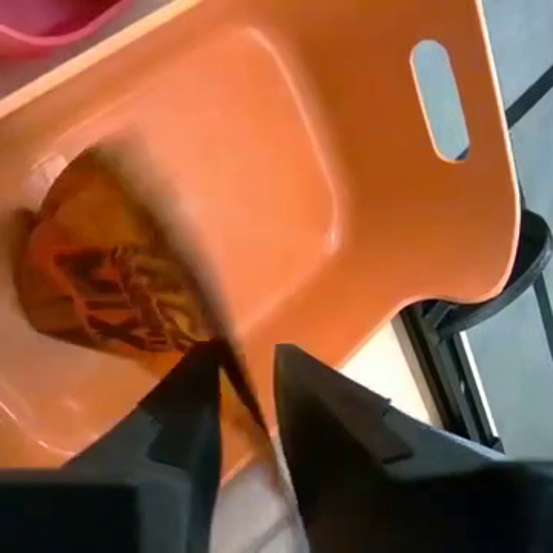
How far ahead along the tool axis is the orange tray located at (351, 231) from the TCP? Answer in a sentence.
The axial distance from the jaws to the orange tray located at (351, 231) is 12.2 centimetres.
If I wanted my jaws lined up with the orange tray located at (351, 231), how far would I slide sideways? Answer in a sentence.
The left/right gap between the gripper fingers and the orange tray located at (351, 231) measures 5.5 centimetres to the right.
